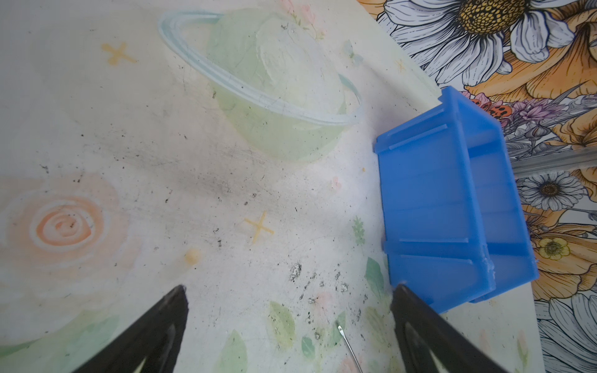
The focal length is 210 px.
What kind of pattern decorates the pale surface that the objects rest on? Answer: Flowers and leaves
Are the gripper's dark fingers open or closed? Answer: Open
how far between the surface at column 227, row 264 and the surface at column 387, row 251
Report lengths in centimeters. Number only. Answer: 21
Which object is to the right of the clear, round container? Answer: The blue bin
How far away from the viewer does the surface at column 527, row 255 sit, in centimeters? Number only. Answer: 27
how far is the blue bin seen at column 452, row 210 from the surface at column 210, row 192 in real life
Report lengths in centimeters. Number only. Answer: 25
